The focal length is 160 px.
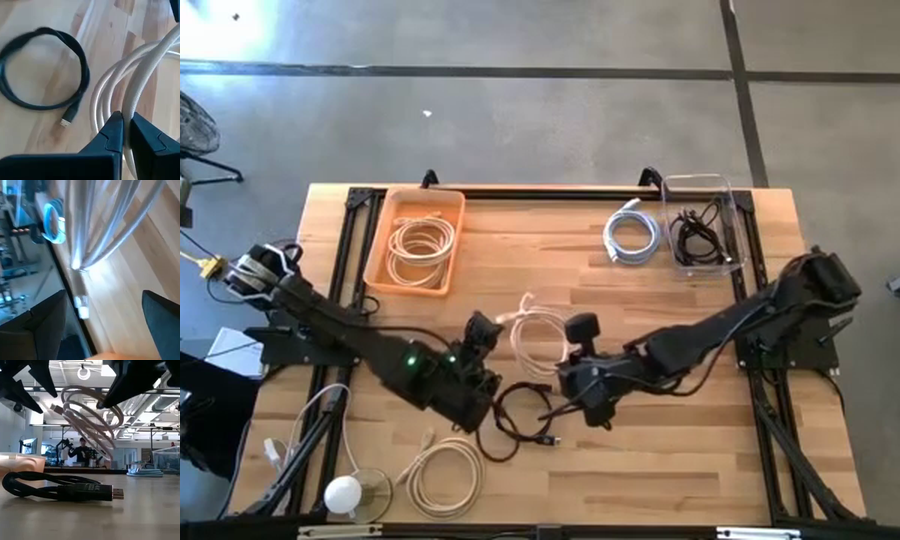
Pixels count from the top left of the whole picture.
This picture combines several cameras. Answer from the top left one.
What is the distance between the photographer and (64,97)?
0.788ft

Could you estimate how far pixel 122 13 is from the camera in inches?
12.86

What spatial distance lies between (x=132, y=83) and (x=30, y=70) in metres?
0.178

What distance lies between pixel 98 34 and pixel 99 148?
26.1 centimetres

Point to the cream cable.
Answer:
(168, 85)

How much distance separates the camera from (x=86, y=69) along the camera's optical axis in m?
0.245

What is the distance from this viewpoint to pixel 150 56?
0.305ft

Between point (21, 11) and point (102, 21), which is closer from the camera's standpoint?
point (21, 11)

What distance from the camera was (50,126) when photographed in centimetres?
22.4

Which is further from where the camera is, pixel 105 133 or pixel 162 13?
pixel 162 13

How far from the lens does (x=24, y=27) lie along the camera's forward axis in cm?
24.8

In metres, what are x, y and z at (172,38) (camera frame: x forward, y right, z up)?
(0.094, 0.051, 0.032)

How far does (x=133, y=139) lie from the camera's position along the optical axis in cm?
8.4

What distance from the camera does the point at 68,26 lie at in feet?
0.898

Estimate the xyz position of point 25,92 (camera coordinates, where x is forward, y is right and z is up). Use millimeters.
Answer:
(225, -83, -4)

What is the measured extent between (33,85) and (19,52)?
5.0cm

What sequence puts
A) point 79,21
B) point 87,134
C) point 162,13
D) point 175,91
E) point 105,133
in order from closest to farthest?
point 105,133, point 87,134, point 79,21, point 175,91, point 162,13

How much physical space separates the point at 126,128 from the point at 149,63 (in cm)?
4.0
